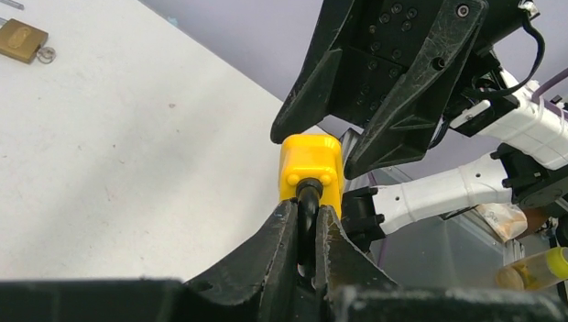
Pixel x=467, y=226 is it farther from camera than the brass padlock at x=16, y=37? yes
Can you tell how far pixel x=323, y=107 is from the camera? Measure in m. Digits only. 0.249
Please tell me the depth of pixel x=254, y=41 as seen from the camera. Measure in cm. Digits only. 84.6
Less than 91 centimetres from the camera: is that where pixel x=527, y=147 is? yes
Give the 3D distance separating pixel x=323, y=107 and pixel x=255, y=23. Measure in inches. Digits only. 24.6
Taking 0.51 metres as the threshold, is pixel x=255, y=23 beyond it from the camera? yes
